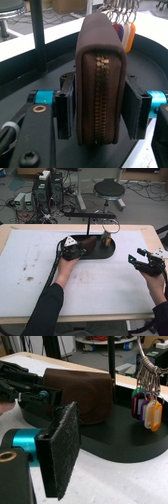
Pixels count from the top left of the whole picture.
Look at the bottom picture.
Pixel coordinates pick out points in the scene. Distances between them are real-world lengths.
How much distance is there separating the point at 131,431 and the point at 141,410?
0.135ft

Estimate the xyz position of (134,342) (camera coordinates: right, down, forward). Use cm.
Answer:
(76.7, -116.8, 298.7)

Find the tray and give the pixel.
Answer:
(127, 443)

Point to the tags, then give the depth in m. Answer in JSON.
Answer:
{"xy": [148, 413], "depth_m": 0.283}

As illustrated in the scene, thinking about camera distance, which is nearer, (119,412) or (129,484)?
(129,484)

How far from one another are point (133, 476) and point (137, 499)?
1.32 inches

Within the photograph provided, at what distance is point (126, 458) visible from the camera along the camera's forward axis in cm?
26.0

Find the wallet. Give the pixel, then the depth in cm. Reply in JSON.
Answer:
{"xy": [80, 395], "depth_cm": 31.2}

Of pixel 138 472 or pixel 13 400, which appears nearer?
pixel 138 472

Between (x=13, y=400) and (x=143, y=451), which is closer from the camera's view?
(x=143, y=451)

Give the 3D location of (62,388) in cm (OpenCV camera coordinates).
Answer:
(-3.0, -4.6, 31.0)

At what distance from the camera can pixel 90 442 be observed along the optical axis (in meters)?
0.278

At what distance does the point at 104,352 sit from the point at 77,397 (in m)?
2.643

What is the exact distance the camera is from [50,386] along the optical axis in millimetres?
314

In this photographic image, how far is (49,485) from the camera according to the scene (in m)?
0.081

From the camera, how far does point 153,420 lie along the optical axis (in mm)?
284

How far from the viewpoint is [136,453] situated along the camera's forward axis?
252 mm

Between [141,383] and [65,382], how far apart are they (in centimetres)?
11.0

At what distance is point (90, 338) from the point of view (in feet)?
9.421

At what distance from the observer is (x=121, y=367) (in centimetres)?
188.3
